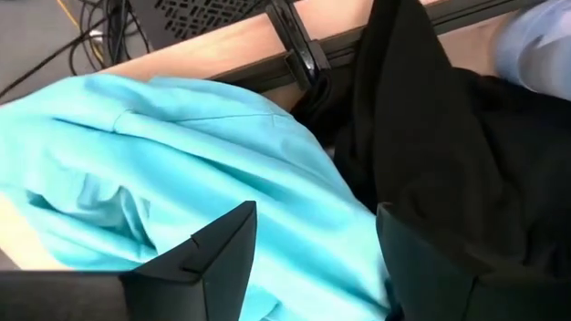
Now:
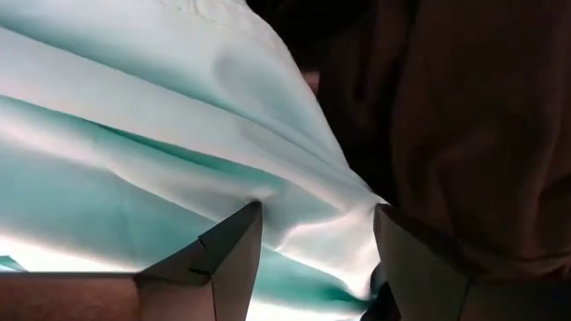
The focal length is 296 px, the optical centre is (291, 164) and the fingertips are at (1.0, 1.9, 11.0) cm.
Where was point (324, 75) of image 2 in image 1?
[336, 149]
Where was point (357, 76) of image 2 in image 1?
[351, 146]
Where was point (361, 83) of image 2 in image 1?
[354, 148]
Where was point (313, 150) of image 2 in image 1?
[330, 183]
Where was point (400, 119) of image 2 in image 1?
[378, 167]
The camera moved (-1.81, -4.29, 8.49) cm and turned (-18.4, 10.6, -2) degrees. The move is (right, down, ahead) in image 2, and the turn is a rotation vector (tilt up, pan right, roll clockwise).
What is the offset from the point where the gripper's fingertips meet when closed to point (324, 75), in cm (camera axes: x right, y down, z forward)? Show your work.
Match in image 1: (336, 149)
Lens distortion: small
Corrected for the turn = (336, 149) rotated by (18.4, -10.6, 2) degrees = (284, 50)
Parallax in x = 284 - 324 = -40 px
Pixels from centre = 284 - 291 = -7 px
Depth = (focal length × move right - pixels from centre × move ahead) / parallax = (296 × (-1.81) - (-7) × 8.49) / (-40) = (-535.76 - (-59.43)) / (-40) = -476.33 / (-40) = 11.9 cm
Right of the camera = (x - centre x) × depth / focal length = (324 - 291) × 11.9 / 296 = 1.3 cm
Down from the camera = (y - centre y) × depth / focal length = (75 - 164) × 11.9 / 296 = -3.6 cm
Offset = (right, down, depth) - fingertips = (1.3, -3.6, 11.9) - (1.0, 1.9, 11.0) = (0.3, -5.5, 0.9) cm
Between the fingers? no
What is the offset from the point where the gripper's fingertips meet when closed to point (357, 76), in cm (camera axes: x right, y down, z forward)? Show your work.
Match in image 1: (351, 146)
Lens distortion: small
Corrected for the turn = (351, 146) rotated by (18.4, -10.6, 2) degrees = (300, 48)
Parallax in x = 300 - 357 = -57 px
Pixels from centre = 300 - 291 = 9 px
Depth = (focal length × move right - pixels from centre × move ahead) / parallax = (296 × (-1.81) - 9 × 8.49) / (-57) = (-535.76 - 76.41) / (-57) = -612.17 / (-57) = 10.7 cm
Right of the camera = (x - centre x) × depth / focal length = (357 - 291) × 10.7 / 296 = 2.4 cm
Down from the camera = (y - centre y) × depth / focal length = (76 - 164) × 10.7 / 296 = -3.2 cm
Offset = (right, down, depth) - fingertips = (2.4, -3.2, 10.7) - (1.0, 1.9, 11.0) = (1.4, -5.1, -0.3) cm
Between the fingers? no
